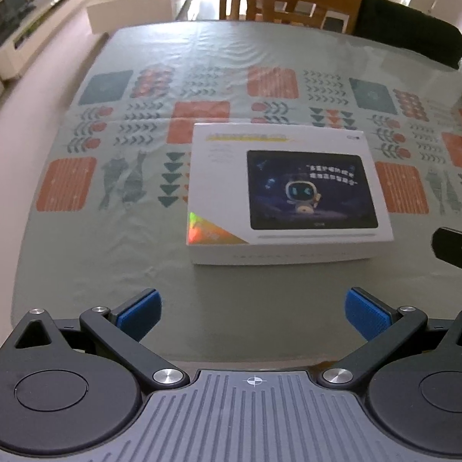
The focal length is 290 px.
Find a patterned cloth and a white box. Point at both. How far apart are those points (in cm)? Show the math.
Patterned cloth: at (105, 234), depth: about 36.9 cm
White box: at (277, 194), depth: about 33.7 cm
Gap across the image: about 24.4 cm
Depth gap = 36.9 - 33.7 = 3.2 cm
Total distance = sqrt(gap across the image^2 + depth gap^2) = sqrt(24.4^2 + 3.2^2) = 24.6 cm
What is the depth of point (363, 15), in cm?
67.1
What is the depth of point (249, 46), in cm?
57.3
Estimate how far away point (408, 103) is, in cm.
55.8
